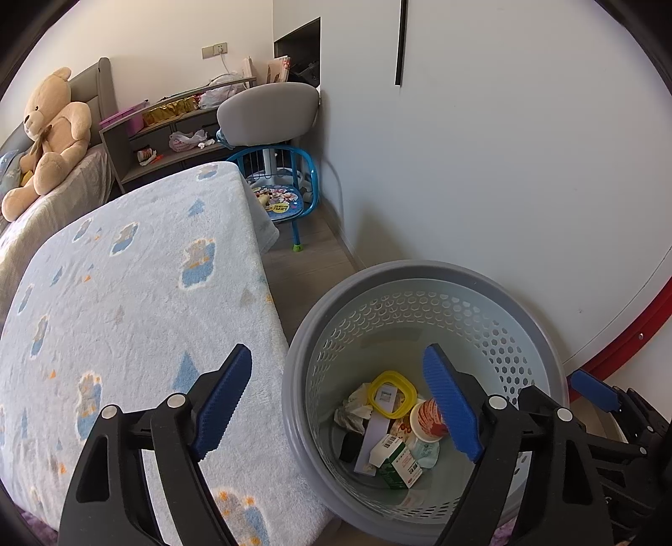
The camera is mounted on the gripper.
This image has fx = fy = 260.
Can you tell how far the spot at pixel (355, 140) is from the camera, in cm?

63.2 centimetres

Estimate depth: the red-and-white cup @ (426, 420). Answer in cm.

31.1 centimetres

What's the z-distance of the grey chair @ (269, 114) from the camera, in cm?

68.8 centimetres

